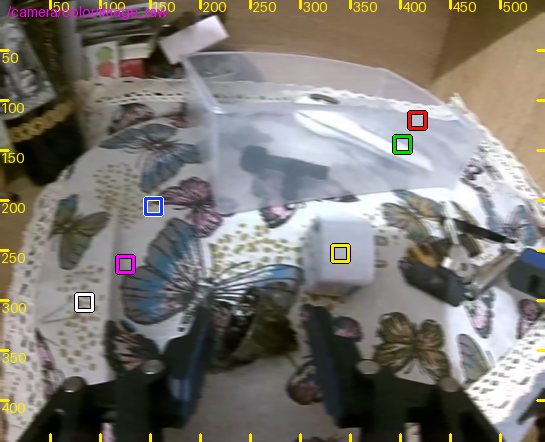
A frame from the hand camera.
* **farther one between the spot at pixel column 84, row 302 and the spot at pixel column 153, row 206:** The spot at pixel column 153, row 206
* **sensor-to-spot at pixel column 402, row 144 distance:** 18.3 cm
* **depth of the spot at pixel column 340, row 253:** 12.7 cm
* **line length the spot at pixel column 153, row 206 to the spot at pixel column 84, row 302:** 7.9 cm
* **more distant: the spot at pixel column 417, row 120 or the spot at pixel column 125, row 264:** The spot at pixel column 417, row 120
